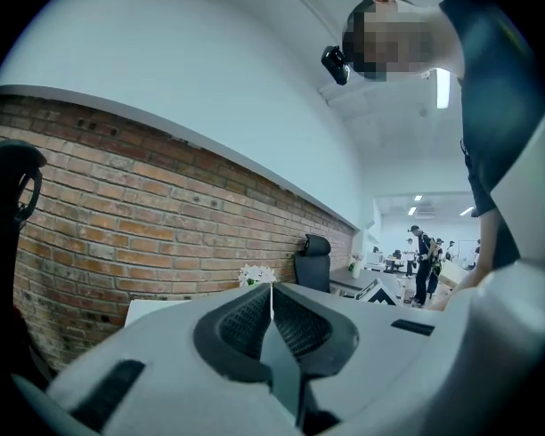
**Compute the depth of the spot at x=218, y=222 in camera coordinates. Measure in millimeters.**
Around 638 mm.

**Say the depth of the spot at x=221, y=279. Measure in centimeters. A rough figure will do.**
I'd estimate 64 cm.

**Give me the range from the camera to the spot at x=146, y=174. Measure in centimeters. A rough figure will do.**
Somewhere near 41 cm.

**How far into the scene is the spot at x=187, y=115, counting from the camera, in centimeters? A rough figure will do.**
It's about 39 cm away.

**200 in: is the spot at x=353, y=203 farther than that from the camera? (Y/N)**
N

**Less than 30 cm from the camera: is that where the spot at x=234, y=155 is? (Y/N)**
N

